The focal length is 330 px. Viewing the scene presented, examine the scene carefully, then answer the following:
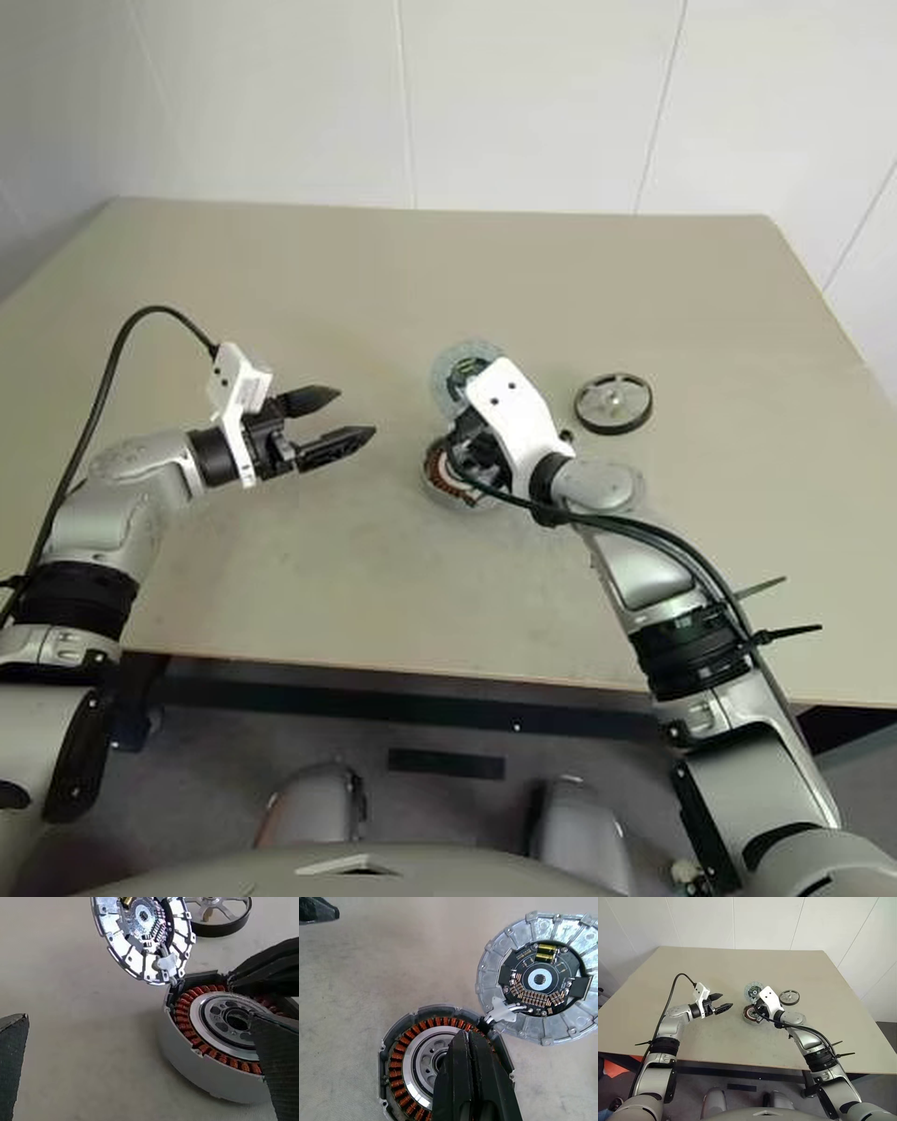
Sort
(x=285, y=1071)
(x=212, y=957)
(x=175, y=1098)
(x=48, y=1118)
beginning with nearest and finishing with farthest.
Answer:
1. (x=285, y=1071)
2. (x=48, y=1118)
3. (x=175, y=1098)
4. (x=212, y=957)

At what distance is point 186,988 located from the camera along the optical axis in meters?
0.218

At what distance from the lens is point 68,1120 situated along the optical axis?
16.0 centimetres

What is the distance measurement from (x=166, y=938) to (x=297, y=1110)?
0.469 ft

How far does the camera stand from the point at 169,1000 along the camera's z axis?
0.664 feet

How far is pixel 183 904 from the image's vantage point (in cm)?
21.9

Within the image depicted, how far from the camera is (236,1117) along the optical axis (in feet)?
0.603

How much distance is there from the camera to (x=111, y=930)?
0.171 metres

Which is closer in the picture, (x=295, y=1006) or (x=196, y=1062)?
(x=196, y=1062)

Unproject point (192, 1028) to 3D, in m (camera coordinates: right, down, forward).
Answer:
(0.023, 0.011, 0.190)

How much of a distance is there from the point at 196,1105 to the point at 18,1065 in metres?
0.117

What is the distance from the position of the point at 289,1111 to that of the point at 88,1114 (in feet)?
0.340

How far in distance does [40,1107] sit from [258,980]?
0.137m

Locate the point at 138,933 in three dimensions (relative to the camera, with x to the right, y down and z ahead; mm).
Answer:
(-6, -43, 189)

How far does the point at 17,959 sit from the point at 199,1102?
16.6 centimetres

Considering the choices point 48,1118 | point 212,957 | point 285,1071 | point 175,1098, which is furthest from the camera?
point 212,957

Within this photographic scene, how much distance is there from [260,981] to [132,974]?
7.3 centimetres

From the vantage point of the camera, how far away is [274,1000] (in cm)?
21.0

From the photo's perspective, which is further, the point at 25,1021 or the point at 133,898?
the point at 133,898

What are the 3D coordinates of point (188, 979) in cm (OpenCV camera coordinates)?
(2.4, -1.9, 21.6)

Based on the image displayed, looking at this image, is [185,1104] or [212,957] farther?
[212,957]

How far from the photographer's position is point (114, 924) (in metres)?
0.173

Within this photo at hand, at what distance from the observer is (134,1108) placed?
173mm
